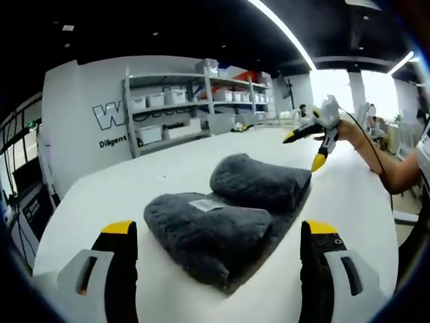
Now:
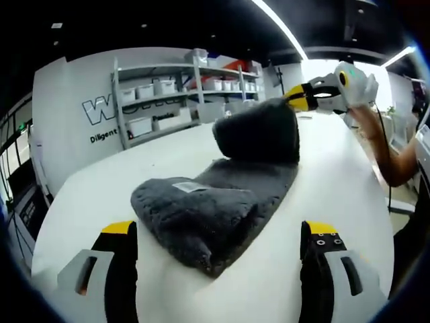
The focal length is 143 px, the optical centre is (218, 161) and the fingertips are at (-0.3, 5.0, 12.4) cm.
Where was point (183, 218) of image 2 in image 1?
[201, 238]
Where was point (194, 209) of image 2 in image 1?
[213, 230]
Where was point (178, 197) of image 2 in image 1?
[196, 216]
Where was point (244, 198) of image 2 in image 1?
[260, 218]
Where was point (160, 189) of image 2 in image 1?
[176, 206]
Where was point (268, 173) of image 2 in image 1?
[281, 190]
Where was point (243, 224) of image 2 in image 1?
[259, 243]
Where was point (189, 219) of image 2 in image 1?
[207, 239]
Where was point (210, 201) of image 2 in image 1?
[228, 221]
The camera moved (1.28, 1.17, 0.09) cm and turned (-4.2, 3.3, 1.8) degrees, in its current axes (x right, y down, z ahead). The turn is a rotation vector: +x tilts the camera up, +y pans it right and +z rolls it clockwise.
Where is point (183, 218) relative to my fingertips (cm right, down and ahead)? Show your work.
In image 1: (201, 238)
Lens distortion: too large to triangulate
Depth ≈ 13.0 cm
Right of the camera ≈ -3.4 cm
Down from the camera ≈ 5.6 cm
Offset = (right, down, depth) - fingertips = (-3.4, 5.6, 13.0) - (-0.3, 5.0, 12.4) = (-3.1, 0.6, 0.6) cm
Would closing now pinch that exact spot? maybe
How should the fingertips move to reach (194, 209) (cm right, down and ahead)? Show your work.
In image 1: (213, 230)
Lens distortion: small
Without the rotation = (213, 230) rotated by (4.2, -3.3, -1.8) degrees = (207, 218)
Disparity in x = 207 - 194 = 13 px
Pixels from centre = 207 - 218 = -11 px
Depth = (focal length * move right - pixels from centre * move ahead) / disparity = (143 * 1.28 - (-11) * 0.09) / 13 = (183.04 - (-0.99)) / 13 = 184.03 / 13 = 14.2 cm
Right of the camera ≈ -2.5 cm
Down from the camera ≈ 5.0 cm
Offset = (right, down, depth) - fingertips = (-2.5, 5.0, 14.2) - (-0.3, 5.0, 12.4) = (-2.2, 0.0, 1.8) cm
Would closing now pinch that exact spot? no
